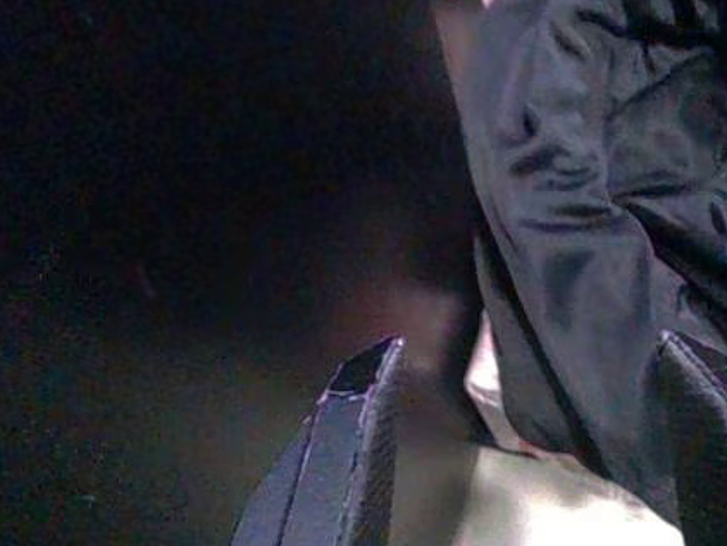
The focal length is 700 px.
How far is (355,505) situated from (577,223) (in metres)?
0.195

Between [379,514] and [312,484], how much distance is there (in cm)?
1.4

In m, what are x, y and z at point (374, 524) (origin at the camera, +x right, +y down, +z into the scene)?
(0.001, 0.031, 0.086)

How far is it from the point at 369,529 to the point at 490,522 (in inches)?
27.49

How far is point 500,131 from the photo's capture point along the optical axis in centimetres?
26.5

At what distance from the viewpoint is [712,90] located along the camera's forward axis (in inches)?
11.09

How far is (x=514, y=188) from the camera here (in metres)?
0.259

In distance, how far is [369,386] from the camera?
0.305 ft

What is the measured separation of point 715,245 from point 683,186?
44mm

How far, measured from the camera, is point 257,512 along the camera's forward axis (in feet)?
0.254

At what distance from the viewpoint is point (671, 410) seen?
9.9 centimetres

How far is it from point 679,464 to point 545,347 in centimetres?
17.5

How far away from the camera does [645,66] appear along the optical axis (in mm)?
284

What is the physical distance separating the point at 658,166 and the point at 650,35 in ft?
0.204

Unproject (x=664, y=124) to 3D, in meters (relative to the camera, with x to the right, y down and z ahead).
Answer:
(0.124, -0.061, 0.277)

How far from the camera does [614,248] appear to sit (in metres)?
0.244

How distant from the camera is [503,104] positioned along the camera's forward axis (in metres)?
0.270

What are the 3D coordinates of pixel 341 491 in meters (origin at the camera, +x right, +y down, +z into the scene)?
(-0.002, 0.024, 0.078)
